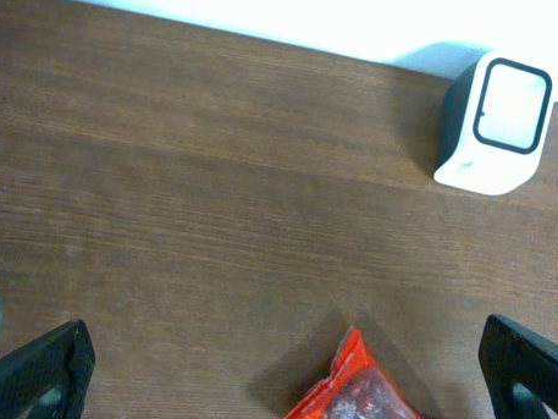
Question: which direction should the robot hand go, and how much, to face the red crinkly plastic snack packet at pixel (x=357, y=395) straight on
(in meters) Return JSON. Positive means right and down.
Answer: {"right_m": 0.056, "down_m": 0.218}

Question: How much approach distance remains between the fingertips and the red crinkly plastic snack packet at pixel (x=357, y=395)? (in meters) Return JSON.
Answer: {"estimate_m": 0.153}

